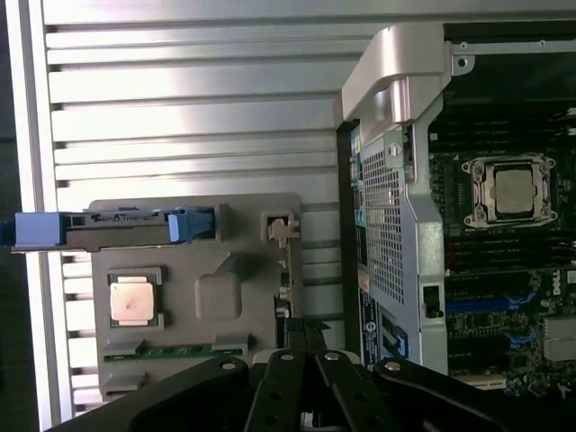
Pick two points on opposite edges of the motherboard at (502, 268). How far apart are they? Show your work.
Real size ≈ 29.4 cm
Edges: (502, 103), (502, 390)
Apparent size = 390 − 103 = 287 px
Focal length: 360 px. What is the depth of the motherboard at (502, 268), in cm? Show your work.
Distance = focal length × real size ÷ apparent size = 360 × 29.4 ÷ 287 = 36.9 cm
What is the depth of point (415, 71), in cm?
20.9
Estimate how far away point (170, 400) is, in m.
0.083
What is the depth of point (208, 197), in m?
0.372
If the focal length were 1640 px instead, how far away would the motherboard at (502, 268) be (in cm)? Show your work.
Distance = focal length × real size ÷ apparent size = 1640 × 29.4 ÷ 287 = 168.0 cm
